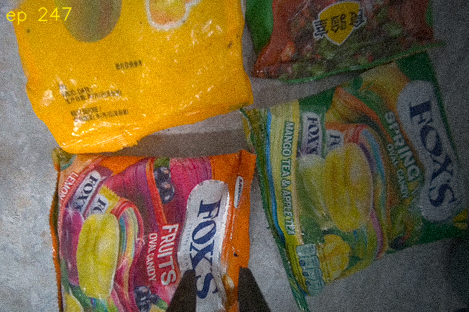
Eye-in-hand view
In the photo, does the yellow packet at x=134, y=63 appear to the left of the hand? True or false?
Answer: True.
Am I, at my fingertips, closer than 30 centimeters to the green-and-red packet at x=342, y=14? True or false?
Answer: True.
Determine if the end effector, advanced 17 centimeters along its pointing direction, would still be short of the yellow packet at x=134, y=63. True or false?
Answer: False.
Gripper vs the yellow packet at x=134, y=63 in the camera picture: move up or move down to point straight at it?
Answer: Up.
